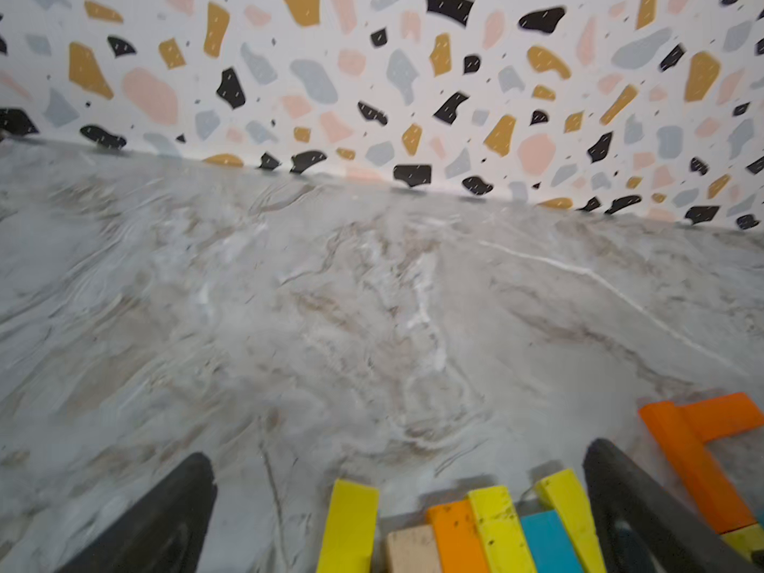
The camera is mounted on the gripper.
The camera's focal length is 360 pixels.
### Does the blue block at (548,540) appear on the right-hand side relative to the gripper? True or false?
True.

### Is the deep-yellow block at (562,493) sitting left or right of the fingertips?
Right.

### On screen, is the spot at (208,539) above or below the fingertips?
Below.

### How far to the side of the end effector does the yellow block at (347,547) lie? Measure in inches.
0.9 in to the left.

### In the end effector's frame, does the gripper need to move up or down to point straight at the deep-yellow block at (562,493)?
Down.

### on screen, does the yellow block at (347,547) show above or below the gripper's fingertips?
Below.

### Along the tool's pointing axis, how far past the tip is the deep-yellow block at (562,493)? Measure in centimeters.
9.5 cm.

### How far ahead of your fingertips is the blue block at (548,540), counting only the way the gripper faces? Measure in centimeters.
6.9 cm.

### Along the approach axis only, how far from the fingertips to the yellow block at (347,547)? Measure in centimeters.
5.6 cm.

